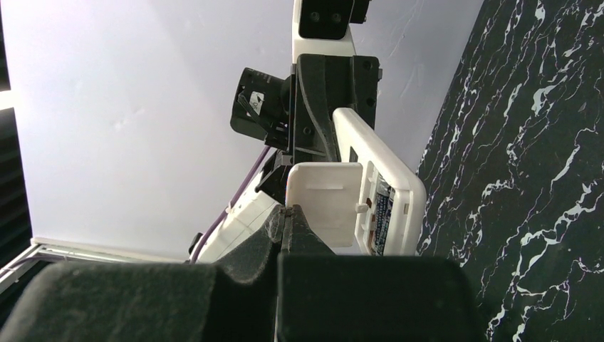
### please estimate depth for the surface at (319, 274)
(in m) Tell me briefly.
0.03 meters or so.

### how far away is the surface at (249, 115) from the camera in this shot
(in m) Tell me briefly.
That's 0.32 meters.

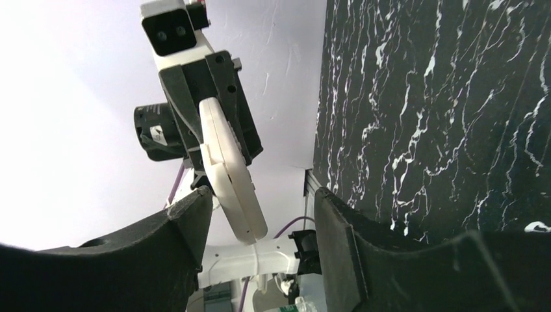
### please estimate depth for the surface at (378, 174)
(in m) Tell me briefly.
0.52 meters or so.

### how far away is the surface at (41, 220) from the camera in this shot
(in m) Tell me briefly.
That's 0.75 meters.

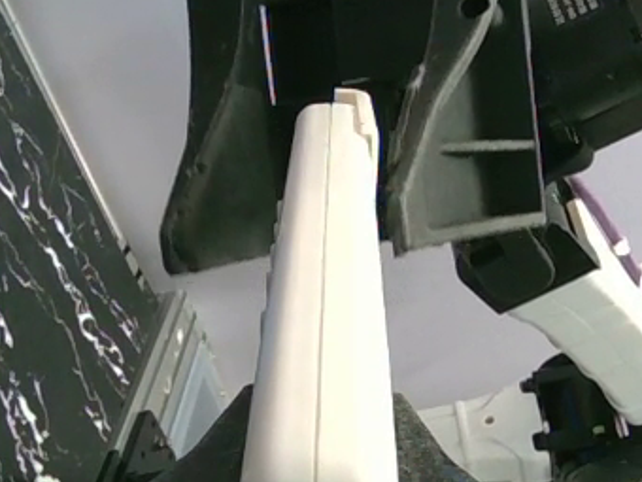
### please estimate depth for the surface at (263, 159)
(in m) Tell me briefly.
0.25 meters or so.

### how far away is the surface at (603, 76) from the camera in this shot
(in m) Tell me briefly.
That's 0.31 meters.

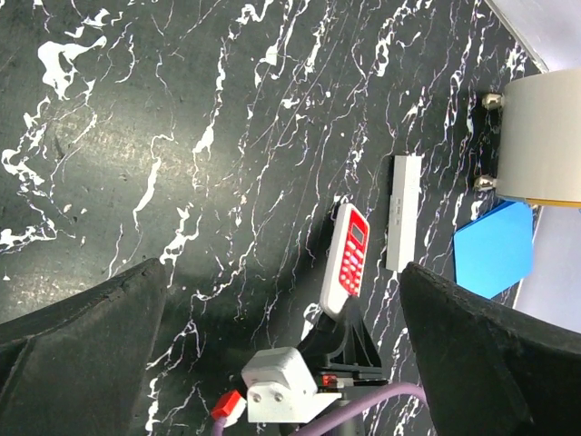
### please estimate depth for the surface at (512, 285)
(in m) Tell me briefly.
0.74 meters or so.

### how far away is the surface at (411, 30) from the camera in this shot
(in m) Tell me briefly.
That's 0.50 meters.

